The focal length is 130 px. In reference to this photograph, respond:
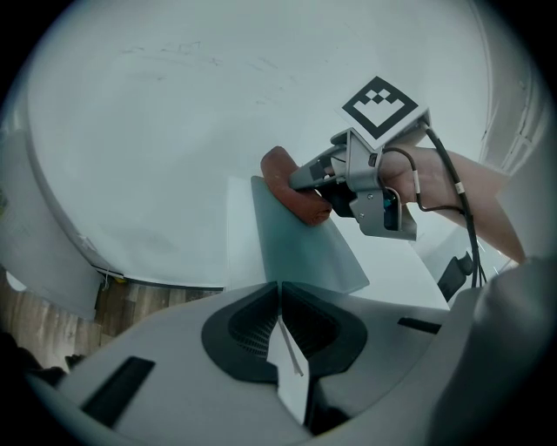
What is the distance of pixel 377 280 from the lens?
0.757ft

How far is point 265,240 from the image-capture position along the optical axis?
0.510ft

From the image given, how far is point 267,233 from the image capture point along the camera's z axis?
0.536 feet

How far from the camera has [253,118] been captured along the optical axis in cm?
19.3

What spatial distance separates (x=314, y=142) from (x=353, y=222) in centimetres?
24.2

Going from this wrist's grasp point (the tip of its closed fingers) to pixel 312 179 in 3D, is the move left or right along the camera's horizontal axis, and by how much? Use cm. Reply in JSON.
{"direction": "right", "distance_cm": 3.4}

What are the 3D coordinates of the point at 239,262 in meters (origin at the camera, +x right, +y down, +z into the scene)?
(-0.042, 0.042, 0.129)

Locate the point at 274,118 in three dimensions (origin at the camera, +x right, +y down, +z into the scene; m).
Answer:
(-0.010, -0.186, 0.199)

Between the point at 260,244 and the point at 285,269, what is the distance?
0.04 meters

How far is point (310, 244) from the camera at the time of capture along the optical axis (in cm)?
17.8

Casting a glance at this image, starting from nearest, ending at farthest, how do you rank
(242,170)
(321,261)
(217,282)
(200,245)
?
1. (321,261)
2. (242,170)
3. (200,245)
4. (217,282)

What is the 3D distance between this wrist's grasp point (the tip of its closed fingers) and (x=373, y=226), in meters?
0.10

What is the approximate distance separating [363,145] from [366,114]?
0.095ft

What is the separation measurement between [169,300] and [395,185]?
3.344 feet

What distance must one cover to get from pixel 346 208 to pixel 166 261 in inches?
23.30

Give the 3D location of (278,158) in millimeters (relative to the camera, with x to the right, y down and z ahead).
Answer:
(-2, -107, 210)

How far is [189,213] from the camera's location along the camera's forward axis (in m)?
0.29

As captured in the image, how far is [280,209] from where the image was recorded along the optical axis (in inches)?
8.00

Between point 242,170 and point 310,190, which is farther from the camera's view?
point 242,170

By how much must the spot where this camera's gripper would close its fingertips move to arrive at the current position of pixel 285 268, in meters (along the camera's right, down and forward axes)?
(-0.002, 0.000, 0.034)

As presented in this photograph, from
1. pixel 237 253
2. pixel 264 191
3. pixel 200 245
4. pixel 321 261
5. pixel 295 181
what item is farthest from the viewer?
pixel 200 245

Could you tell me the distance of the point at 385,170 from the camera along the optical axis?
9.6cm

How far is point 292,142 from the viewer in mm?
238

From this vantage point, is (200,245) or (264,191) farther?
(200,245)

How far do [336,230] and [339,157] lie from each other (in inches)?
5.54

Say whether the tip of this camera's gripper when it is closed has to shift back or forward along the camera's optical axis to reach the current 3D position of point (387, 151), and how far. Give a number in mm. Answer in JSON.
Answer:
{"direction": "back", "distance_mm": 21}

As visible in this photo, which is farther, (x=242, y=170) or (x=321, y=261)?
(x=242, y=170)
